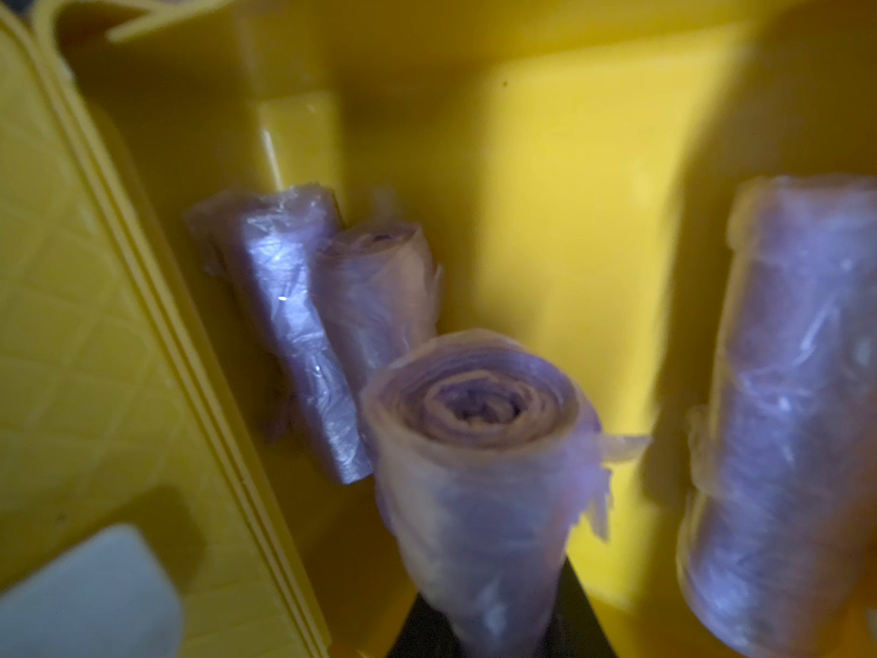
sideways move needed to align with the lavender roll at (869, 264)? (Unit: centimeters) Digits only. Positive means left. -6.0
